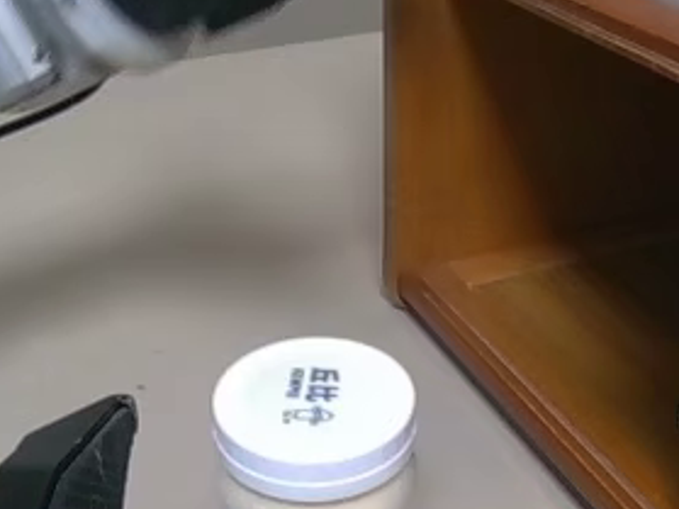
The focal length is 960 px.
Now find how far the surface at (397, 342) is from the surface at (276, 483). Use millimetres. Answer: 194 mm
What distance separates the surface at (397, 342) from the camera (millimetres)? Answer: 422 mm
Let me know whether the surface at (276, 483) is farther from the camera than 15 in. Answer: nope
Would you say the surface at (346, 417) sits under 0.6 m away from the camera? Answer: yep
